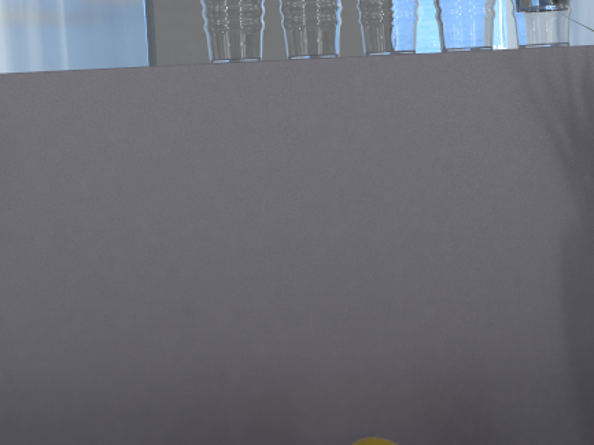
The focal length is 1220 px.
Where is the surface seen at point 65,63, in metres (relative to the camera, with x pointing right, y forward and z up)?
(-0.80, 4.22, 0.55)

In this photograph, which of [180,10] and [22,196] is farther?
[180,10]

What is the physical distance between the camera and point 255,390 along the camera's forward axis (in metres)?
1.26

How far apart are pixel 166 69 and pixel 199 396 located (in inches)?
13.2

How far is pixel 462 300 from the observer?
124 cm

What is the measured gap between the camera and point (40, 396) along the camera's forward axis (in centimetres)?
127

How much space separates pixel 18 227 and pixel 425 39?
3.23m

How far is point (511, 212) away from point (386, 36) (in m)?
0.22

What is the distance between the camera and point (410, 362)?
1.25 metres

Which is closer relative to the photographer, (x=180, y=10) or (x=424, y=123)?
(x=424, y=123)

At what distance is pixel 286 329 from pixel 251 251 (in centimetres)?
9

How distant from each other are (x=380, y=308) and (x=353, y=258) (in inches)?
2.3

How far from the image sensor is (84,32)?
13.6 feet

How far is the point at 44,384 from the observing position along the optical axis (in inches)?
49.8

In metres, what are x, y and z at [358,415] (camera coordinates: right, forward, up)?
(0.06, 1.26, -0.20)

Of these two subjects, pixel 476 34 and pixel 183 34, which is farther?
pixel 183 34

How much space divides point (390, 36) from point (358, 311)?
28cm

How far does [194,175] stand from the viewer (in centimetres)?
124

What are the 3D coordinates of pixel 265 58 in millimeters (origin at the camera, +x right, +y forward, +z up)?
(-105, 4070, 553)

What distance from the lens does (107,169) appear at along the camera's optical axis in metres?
1.24

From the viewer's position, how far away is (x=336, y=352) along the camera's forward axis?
125 cm
